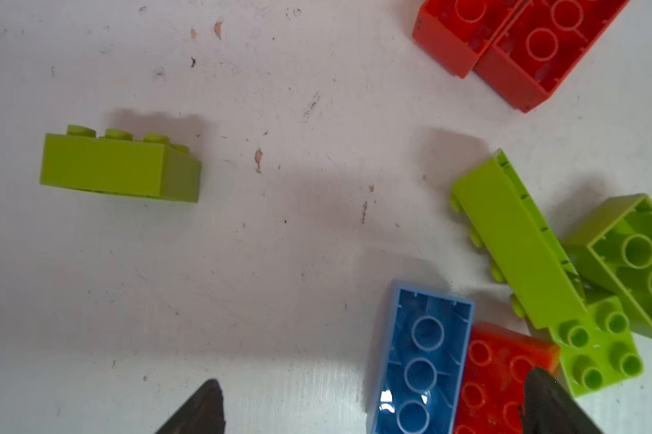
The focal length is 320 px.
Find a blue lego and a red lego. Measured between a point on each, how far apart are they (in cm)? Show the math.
Blue lego: at (421, 369), depth ≈ 13.4 cm
Red lego: at (555, 28), depth ≈ 13.6 cm
Gap in the image plane ≈ 14.5 cm
Depth gap = 13.6 - 13.4 = 0.2 cm
Straight-line distance = √(gap in the image plane² + depth gap²) = √(14.5² + 0.2²) = 14.5 cm
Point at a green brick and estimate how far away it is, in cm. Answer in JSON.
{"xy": [111, 164], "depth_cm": 12.5}
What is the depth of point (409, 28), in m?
0.157
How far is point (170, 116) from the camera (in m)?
0.158
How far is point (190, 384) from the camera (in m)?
0.154
